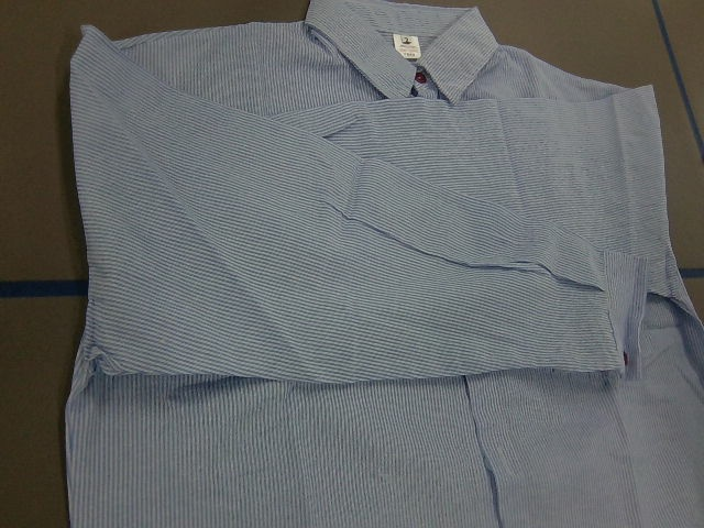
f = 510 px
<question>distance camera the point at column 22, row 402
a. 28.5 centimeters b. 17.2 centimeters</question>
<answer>a</answer>
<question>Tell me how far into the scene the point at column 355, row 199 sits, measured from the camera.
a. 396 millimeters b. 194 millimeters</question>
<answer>a</answer>
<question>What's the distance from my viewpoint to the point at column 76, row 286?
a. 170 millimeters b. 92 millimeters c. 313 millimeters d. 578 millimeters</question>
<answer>c</answer>
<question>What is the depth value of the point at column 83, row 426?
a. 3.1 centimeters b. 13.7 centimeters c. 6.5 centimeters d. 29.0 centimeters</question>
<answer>d</answer>
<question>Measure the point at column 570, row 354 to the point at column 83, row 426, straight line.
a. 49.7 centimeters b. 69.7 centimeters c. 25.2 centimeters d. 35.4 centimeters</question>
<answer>d</answer>
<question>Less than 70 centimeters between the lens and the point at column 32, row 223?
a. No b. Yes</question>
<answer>b</answer>
